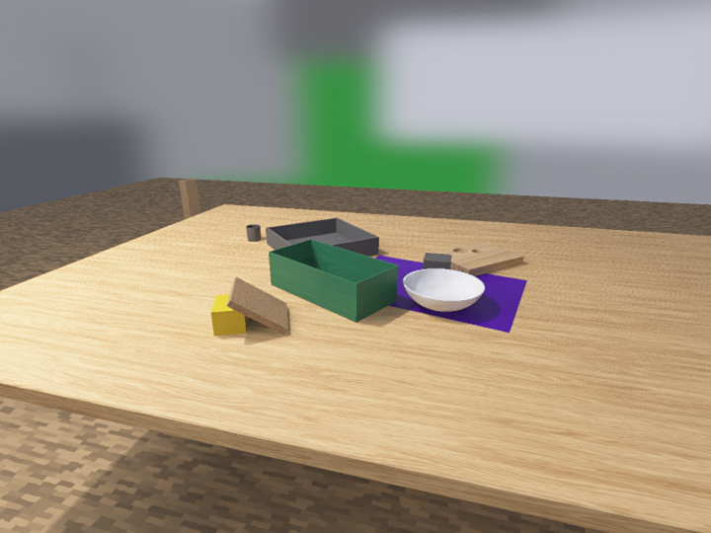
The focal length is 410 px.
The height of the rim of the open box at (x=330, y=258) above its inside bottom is 76 millimeters.
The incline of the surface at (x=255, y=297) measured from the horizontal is 35 deg.
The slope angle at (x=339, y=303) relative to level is 90 deg.
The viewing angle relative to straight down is 69 deg.
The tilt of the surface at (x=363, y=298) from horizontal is 90 deg.
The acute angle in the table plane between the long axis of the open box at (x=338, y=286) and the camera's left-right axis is 42 deg.
